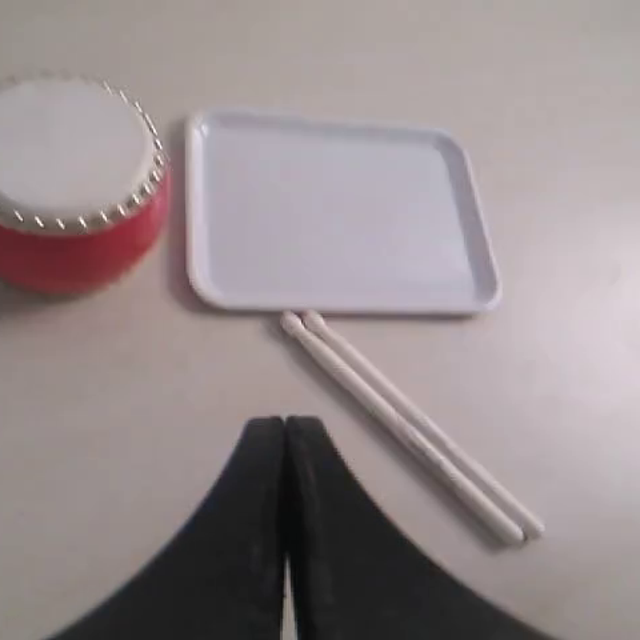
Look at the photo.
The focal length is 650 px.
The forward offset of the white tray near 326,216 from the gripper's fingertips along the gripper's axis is 16.3 inches.
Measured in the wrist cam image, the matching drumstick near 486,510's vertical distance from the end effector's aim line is 8.9 inches down.
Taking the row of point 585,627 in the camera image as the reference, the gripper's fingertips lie above it.
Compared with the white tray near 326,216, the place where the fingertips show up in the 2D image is lower.
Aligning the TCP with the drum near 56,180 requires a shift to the left.
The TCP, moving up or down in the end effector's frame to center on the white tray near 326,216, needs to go 2.3 inches down.
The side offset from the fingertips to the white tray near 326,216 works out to 1.5 inches to the right.
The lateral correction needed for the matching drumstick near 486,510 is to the right.
